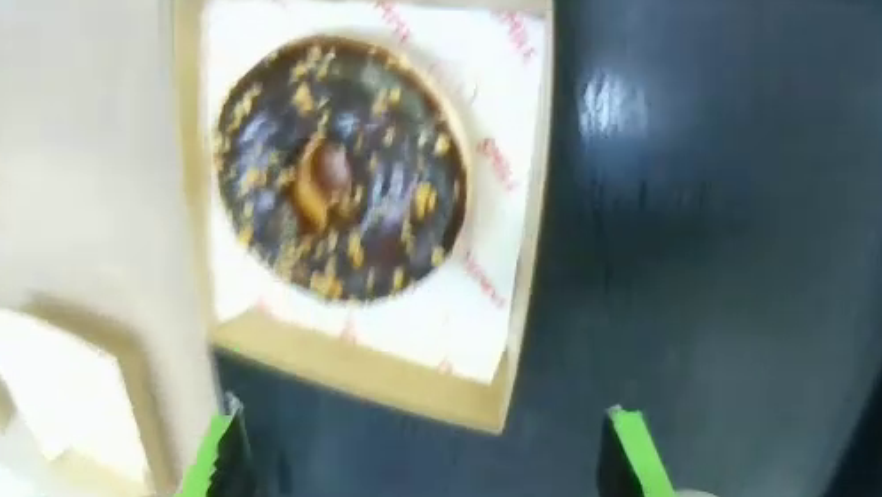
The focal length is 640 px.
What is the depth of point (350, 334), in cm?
24.8
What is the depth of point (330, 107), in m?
0.199
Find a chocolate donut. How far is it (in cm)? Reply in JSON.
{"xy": [336, 153], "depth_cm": 20.4}
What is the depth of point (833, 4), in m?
0.153
